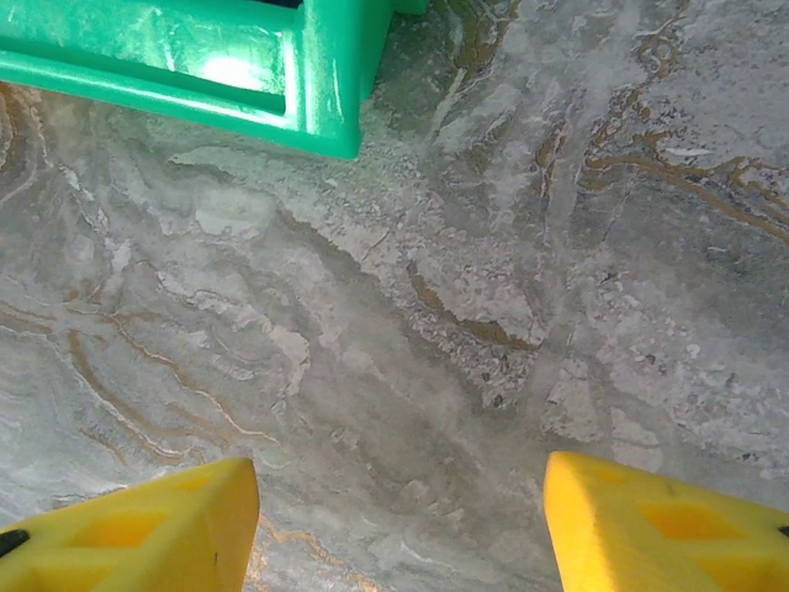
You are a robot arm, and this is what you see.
Please say distance from gripper finger tip until the green bin @ 247,62.

0.093 m in a straight line.

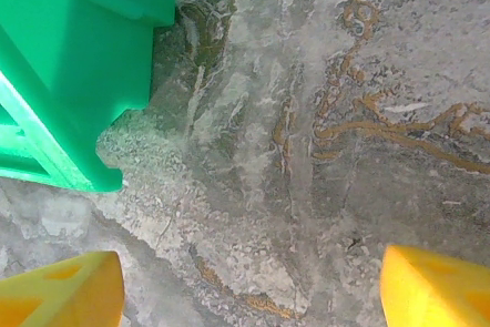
Please say distance from gripper finger tip until the green container @ 37,4.

0.074 m in a straight line.

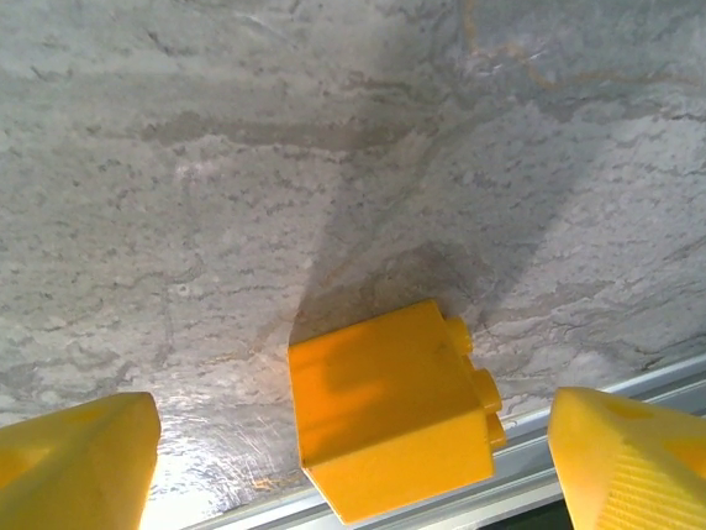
Please say distance from gripper finger tip until the metal rail @ 635,388.

0.122 m in a straight line.

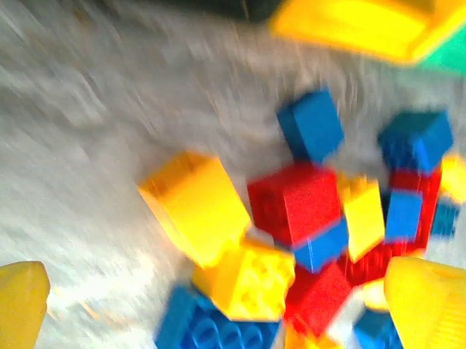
Please say distance from gripper finger tip until the yellow brick @ 196,207.

0.053 m in a straight line.

